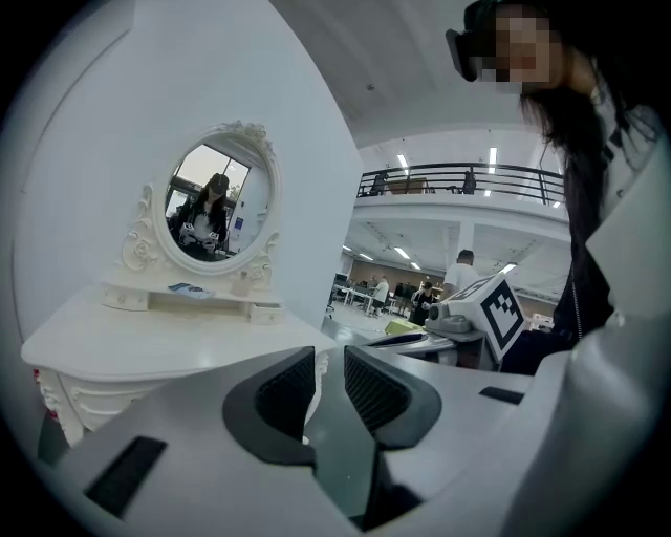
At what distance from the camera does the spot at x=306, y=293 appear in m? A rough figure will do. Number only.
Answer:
1.04
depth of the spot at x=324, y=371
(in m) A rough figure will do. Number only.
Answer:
0.66
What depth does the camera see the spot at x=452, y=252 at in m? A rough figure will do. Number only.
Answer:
3.80
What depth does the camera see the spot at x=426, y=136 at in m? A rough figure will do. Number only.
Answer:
3.09
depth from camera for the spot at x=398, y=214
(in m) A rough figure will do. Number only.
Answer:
2.88
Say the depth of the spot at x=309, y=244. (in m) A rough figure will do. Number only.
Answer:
0.98
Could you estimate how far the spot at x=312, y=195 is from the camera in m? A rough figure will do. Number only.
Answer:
0.92
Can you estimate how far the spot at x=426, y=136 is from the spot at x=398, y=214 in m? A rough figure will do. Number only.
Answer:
2.68
